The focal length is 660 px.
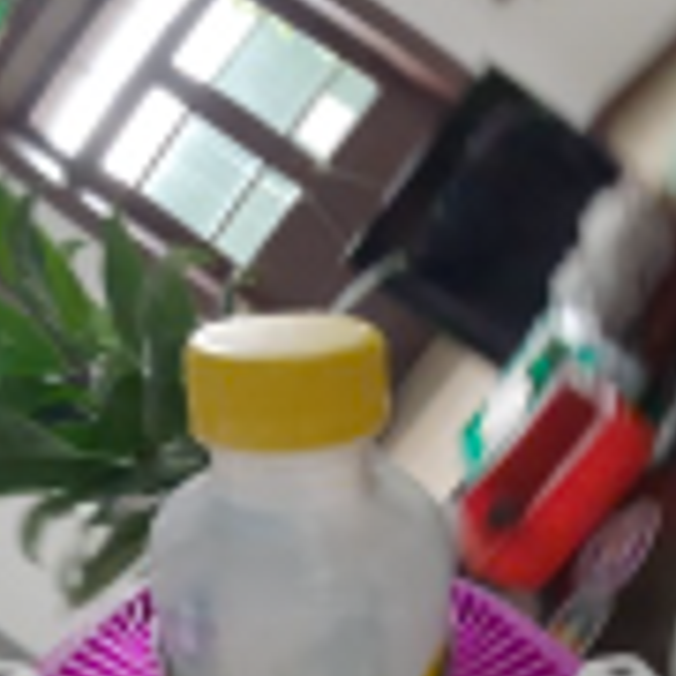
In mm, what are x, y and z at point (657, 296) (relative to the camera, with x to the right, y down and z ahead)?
(239, -29, 450)

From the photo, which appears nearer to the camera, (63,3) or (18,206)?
(18,206)

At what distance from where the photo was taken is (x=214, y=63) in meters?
3.460

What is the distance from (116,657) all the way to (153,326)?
1.078 feet

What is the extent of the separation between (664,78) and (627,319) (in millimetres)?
3134

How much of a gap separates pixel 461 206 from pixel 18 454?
28.80 inches

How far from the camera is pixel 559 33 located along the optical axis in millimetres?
3043

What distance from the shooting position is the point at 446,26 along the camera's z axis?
3.100 metres

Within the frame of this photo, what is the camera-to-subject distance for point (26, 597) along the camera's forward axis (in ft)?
3.570

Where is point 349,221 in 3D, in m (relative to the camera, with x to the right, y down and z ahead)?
(0.067, -0.652, 3.651)

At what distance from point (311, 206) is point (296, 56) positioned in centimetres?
86.8

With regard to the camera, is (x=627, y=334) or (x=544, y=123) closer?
(x=627, y=334)

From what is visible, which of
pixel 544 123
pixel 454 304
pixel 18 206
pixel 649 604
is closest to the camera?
pixel 649 604

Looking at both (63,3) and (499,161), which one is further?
(63,3)

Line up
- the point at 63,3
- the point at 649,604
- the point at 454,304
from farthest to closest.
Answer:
the point at 63,3 → the point at 454,304 → the point at 649,604

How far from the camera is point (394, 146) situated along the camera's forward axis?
3564 millimetres

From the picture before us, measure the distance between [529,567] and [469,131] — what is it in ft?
2.648

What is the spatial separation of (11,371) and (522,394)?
1.378 ft

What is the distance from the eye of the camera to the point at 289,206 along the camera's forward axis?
3639 mm

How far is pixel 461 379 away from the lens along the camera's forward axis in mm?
3127

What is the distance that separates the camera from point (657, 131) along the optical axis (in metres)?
2.684

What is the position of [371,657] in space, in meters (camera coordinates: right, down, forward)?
(0.006, 0.051, 0.096)

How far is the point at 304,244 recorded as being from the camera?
12.080 ft
